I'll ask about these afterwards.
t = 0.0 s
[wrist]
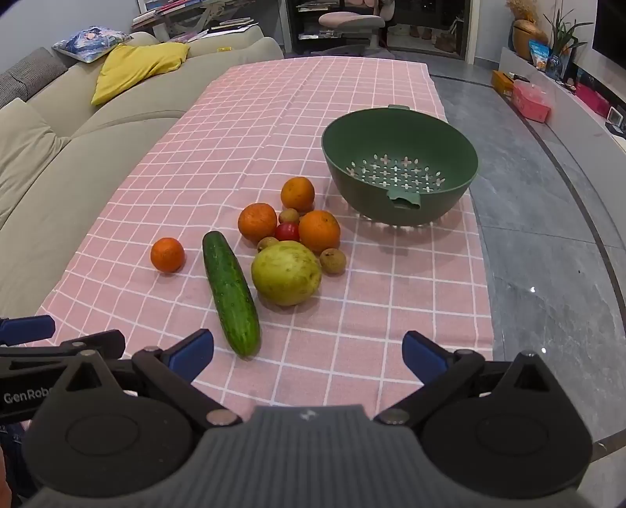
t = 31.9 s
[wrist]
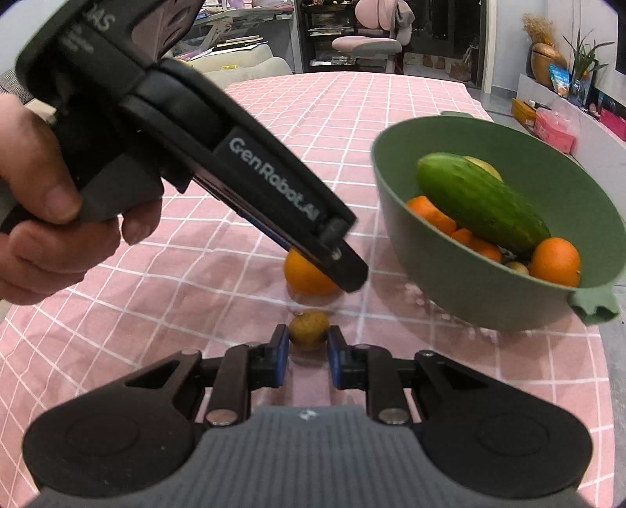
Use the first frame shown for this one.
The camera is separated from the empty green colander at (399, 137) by 399 mm.
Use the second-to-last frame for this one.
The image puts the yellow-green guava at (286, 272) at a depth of 256 mm.
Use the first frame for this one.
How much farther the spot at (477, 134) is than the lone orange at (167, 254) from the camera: 867 mm.
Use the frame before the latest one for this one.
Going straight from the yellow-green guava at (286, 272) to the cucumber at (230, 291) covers 63 mm.
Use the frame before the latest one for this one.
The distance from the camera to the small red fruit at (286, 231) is 335 mm.
